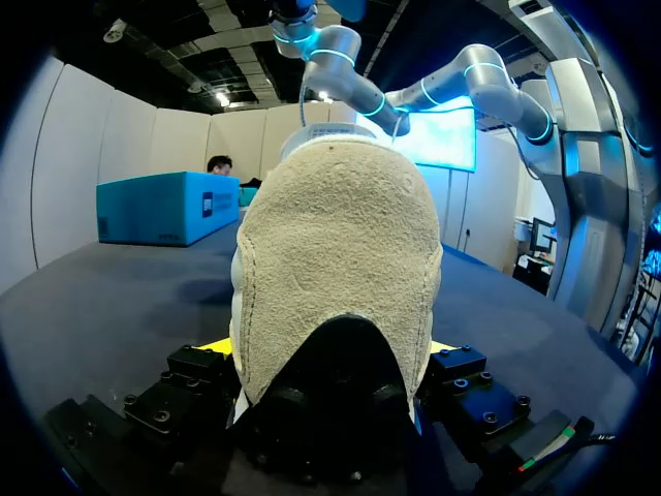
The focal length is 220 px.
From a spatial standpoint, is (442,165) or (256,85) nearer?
(442,165)

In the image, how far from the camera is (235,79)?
341.1cm

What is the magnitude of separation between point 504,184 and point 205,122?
12.781 feet

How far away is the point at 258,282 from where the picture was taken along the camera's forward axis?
0.213 ft

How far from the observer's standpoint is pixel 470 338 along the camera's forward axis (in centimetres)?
16.0

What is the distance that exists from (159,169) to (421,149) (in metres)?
2.65

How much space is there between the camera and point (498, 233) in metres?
2.11

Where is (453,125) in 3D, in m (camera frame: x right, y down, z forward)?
(0.969, -0.985, 1.273)

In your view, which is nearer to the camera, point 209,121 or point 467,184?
point 467,184

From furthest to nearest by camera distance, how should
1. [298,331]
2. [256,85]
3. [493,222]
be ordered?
[256,85] > [493,222] > [298,331]

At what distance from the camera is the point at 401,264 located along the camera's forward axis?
69 mm

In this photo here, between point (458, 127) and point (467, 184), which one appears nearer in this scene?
point (458, 127)

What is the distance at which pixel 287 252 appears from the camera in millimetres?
66

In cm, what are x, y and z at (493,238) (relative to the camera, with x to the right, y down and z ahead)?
(203.3, -18.2, 213.7)

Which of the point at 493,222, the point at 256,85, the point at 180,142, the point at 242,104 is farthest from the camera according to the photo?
the point at 242,104

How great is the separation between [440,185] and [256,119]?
2.22 meters

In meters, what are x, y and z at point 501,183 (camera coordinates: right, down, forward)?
(2.126, -0.855, 1.962)

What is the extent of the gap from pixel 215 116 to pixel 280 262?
3.17 m

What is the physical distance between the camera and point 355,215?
68 millimetres

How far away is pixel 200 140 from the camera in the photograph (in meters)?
2.18

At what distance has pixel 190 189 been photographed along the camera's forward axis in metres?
0.34

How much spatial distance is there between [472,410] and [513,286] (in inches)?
14.93

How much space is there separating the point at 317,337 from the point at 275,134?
2616 mm
